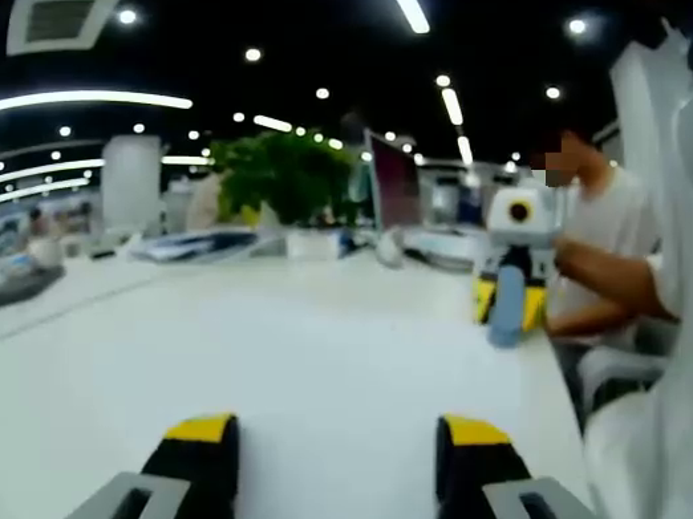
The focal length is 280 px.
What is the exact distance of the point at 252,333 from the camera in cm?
21.7

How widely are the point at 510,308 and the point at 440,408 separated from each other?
9.5 centimetres

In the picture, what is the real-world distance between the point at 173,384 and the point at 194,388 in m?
0.016

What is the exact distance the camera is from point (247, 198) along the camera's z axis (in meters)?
0.528

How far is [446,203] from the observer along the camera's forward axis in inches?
210.52

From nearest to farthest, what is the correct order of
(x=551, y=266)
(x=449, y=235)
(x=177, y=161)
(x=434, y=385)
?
(x=434, y=385), (x=551, y=266), (x=449, y=235), (x=177, y=161)

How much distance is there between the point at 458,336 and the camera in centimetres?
21.6

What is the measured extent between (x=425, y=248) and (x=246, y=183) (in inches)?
14.99

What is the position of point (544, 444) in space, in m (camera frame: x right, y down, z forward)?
(0.098, 0.087, 0.090)

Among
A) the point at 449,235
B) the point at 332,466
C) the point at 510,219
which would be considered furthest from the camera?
the point at 449,235

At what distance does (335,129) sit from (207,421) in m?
5.353

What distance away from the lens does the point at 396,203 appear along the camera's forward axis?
0.675 meters

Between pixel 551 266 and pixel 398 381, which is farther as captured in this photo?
pixel 551 266

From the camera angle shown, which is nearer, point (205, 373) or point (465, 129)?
point (205, 373)

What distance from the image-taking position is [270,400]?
0.446ft

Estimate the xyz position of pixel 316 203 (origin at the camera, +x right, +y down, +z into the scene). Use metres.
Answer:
(-0.054, -0.101, 0.505)

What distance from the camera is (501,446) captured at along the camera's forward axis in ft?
0.236

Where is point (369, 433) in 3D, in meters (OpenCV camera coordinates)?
(0.011, 0.081, 0.114)

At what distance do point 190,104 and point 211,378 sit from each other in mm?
5295

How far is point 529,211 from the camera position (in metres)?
0.253

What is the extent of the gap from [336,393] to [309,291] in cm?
19.4

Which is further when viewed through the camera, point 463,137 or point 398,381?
point 463,137

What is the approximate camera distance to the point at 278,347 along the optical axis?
0.646 feet
